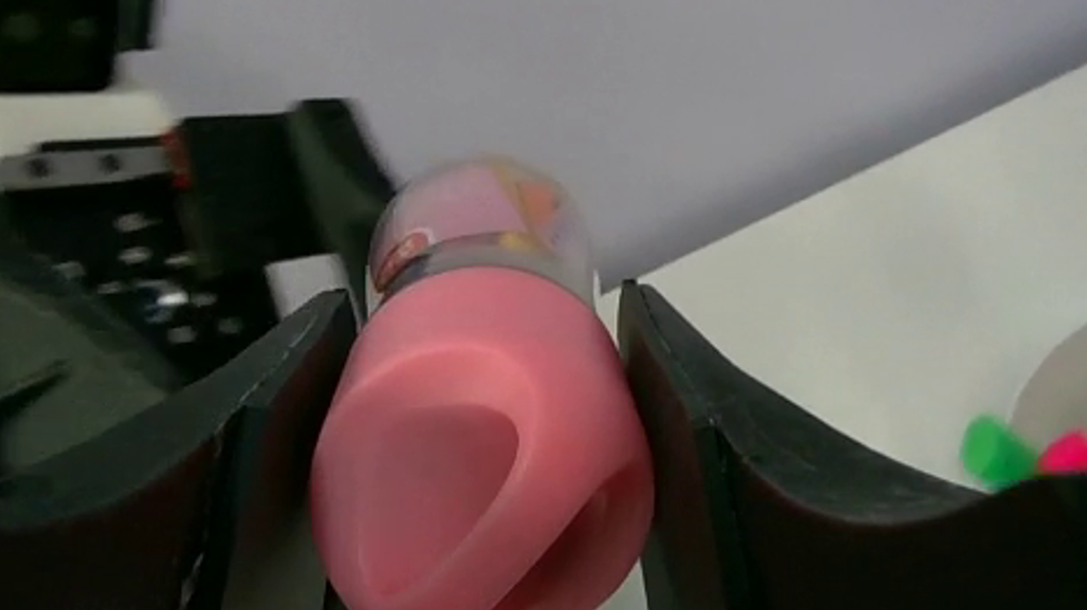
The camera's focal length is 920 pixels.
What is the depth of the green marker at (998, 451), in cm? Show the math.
Physical span ≈ 2.1 cm
Edge pixels: (976, 477), (1015, 434)
Span in pixels = √((1015 − 976)² + (477 − 434)²) = 58 px
Depth = focal length × physical span / span in pixels = 920 × 2.1 / 58 = 33.3 cm
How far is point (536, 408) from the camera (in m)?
0.102
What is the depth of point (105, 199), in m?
0.265
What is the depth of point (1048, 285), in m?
0.482
